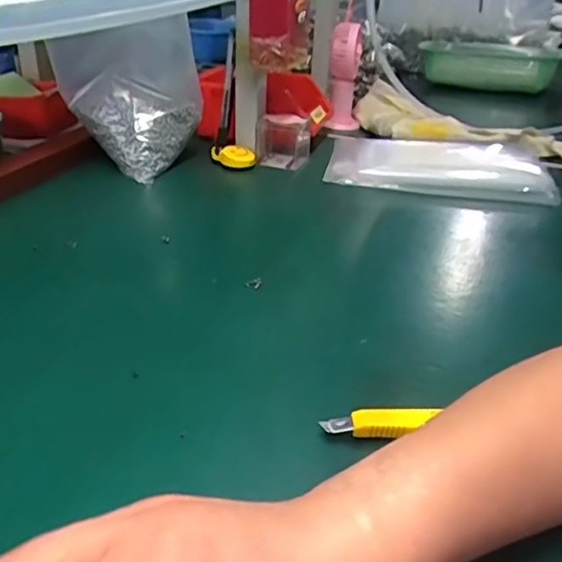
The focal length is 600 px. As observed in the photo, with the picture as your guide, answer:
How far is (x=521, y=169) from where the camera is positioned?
699mm

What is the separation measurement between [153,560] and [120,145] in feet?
2.019

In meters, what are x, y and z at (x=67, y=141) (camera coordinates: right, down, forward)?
(-0.269, -0.176, 0.751)

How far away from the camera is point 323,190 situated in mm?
694

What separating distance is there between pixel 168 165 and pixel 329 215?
20.7cm

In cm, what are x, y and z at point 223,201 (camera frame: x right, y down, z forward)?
(-7.4, -10.2, 76.6)

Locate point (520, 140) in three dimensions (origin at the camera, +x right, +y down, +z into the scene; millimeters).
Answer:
(315, -185, 783)

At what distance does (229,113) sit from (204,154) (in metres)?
0.064

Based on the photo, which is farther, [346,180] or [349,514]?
[346,180]

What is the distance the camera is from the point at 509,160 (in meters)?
0.731

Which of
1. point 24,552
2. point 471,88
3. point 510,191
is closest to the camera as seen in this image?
point 24,552

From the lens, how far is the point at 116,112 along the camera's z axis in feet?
2.346

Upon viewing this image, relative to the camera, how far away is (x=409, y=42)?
1439mm

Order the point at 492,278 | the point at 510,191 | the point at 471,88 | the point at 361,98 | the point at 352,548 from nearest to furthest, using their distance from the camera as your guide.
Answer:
the point at 352,548 < the point at 492,278 < the point at 510,191 < the point at 361,98 < the point at 471,88

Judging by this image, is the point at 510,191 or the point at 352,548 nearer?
the point at 352,548

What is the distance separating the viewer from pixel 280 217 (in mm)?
738

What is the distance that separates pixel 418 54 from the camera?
4.541ft

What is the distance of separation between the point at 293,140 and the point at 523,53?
70.2 centimetres

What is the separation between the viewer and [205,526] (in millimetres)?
179

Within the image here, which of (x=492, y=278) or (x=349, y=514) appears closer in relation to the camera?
(x=349, y=514)

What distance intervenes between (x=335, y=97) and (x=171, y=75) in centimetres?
36.3

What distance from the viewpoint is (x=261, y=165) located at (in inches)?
30.55

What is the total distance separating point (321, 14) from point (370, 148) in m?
0.334
